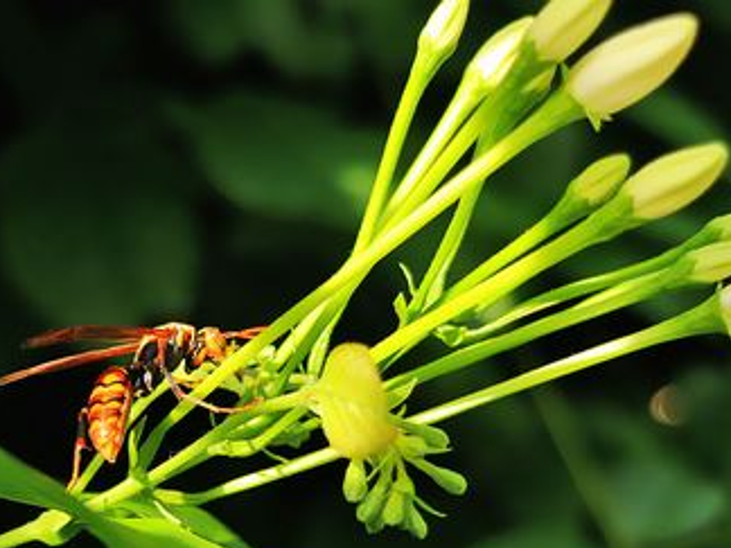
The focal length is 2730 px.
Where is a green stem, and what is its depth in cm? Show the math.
Pixel: (400, 231)
Edges: (197, 393), (571, 100)
Size in the image = sqrt((571 - 197)**2 + (393 - 100)**2) = 475 px
Real size ~ 4.5 cm
Depth = focal length * real size / size in the image = 2730 * 4.5 / 475 = 25.9 cm
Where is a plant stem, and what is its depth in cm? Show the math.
Pixel: (585, 359)
Edges: (411, 420), (718, 312)
Size in the image = sqrt((718 - 411)**2 + (420 - 312)**2) = 325 px
Real size ~ 3.3 cm
Depth = focal length * real size / size in the image = 2730 * 3.3 / 325 = 27.7 cm
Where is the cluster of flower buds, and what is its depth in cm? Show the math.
Pixel: (377, 443)
Edges: (330, 352), (425, 533)
Size in the image = sqrt((425 - 330)**2 + (533 - 352)**2) = 204 px
Real size ~ 1.8 cm
Depth = focal length * real size / size in the image = 2730 * 1.8 / 204 = 24.1 cm
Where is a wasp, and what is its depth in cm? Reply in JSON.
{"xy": [129, 375], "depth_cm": 27.6}
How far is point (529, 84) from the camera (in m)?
0.266
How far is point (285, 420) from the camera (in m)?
0.258
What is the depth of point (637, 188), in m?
0.265
